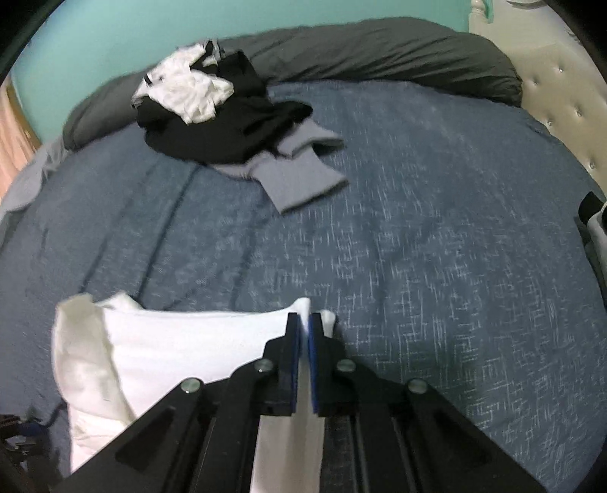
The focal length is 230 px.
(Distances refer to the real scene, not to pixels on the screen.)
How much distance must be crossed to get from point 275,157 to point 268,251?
0.123 meters

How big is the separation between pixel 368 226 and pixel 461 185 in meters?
0.141

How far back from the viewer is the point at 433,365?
0.123 m

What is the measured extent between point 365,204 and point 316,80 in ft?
1.492

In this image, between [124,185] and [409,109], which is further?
[409,109]

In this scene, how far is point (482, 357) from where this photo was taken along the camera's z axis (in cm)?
11.8

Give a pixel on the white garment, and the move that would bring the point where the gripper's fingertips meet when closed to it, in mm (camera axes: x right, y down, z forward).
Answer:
[182,341], offset (-86, 21, 11)

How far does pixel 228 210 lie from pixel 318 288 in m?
0.121

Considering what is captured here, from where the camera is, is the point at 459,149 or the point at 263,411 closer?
the point at 263,411

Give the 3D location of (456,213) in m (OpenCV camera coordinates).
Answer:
(0.147, -0.045, 0.192)

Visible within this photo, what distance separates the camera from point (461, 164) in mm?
238

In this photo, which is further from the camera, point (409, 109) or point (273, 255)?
point (409, 109)

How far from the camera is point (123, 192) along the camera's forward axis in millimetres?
272

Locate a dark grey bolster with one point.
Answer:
[379,53]

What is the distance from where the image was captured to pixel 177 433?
43 millimetres

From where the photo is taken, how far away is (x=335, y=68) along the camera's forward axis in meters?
0.417

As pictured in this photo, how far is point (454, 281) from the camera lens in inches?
6.06

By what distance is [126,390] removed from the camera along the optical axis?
12.0 centimetres

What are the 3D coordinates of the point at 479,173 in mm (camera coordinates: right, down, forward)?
(226, -113, 227)
